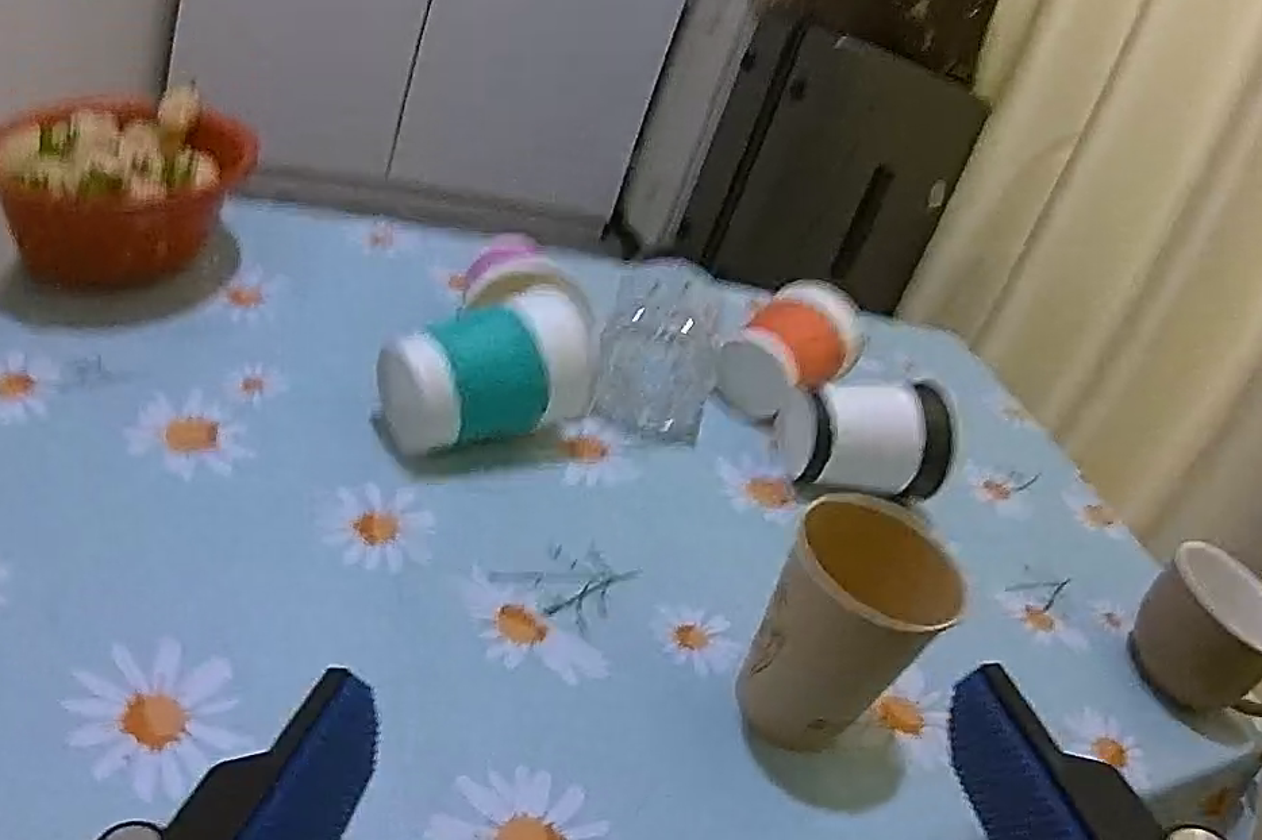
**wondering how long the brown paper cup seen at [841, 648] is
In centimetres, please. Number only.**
10.3

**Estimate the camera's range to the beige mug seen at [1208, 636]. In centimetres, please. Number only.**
39.4

